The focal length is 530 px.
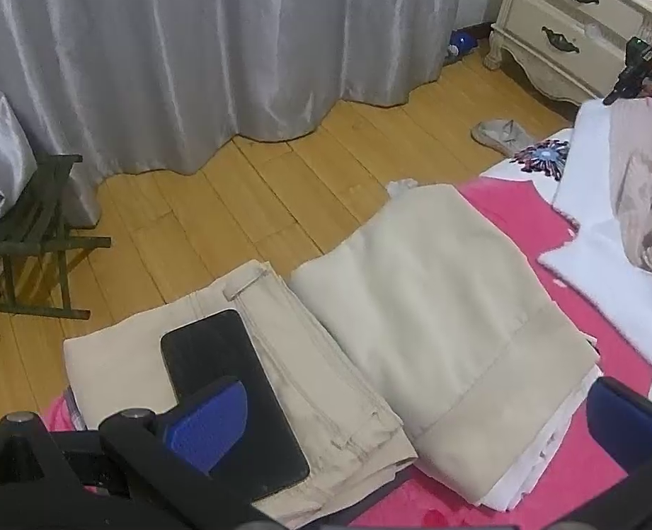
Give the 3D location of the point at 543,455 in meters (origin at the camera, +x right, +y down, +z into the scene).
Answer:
(0.219, 0.200, 0.486)

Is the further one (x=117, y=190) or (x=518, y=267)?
(x=117, y=190)

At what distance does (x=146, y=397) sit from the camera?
0.42 m

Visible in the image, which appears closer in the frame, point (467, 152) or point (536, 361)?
point (536, 361)

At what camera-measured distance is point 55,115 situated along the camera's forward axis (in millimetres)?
1076

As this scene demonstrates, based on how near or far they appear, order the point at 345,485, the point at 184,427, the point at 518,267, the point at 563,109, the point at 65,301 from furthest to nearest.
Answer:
the point at 563,109
the point at 65,301
the point at 518,267
the point at 345,485
the point at 184,427

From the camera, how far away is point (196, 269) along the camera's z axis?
49.60 inches

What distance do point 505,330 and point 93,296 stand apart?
103.1cm

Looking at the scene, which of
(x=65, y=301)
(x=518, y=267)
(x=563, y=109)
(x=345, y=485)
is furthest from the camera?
(x=563, y=109)

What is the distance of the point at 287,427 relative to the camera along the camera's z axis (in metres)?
0.40

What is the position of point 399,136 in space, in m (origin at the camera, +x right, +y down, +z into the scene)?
(0.214, -0.382, 1.527)

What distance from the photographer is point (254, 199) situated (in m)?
1.38

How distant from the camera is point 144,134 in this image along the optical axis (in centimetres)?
129.9

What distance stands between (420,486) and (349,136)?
1.19m

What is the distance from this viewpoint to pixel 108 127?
1.24m

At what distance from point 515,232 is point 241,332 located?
428mm

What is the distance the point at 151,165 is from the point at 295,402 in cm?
116.2

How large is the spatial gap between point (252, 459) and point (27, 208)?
0.87 metres

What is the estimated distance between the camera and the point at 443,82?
1.69 m

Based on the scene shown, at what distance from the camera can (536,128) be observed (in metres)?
1.57

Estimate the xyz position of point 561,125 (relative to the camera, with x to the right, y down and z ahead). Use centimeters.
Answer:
(77.0, -47.0, 158.3)

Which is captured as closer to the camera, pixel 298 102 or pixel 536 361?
pixel 536 361

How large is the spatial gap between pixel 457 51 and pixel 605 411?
5.990 ft
